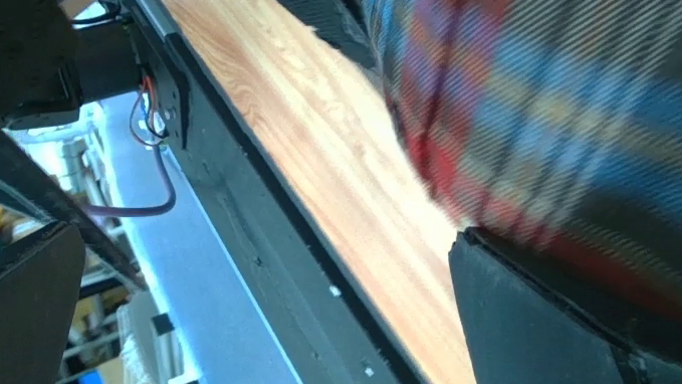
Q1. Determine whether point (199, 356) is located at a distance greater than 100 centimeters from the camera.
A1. no

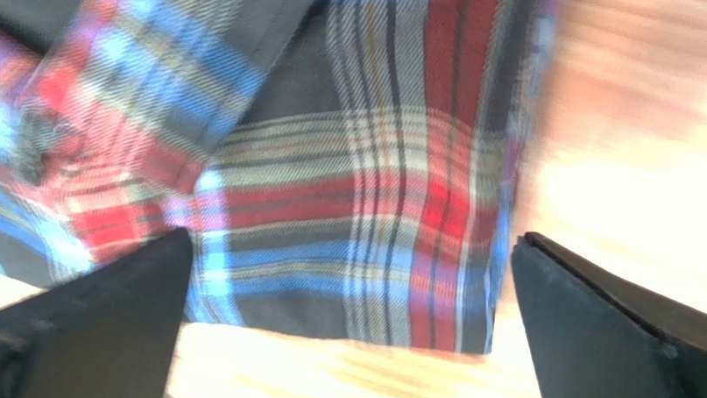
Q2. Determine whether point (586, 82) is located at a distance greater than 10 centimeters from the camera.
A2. yes

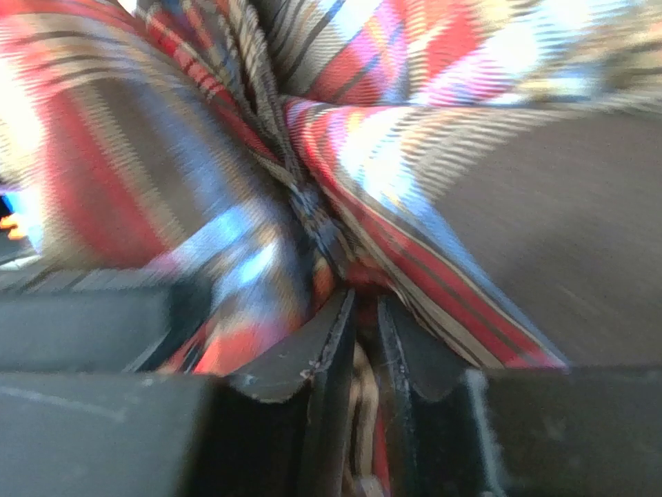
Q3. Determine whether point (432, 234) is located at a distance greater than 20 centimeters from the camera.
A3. no

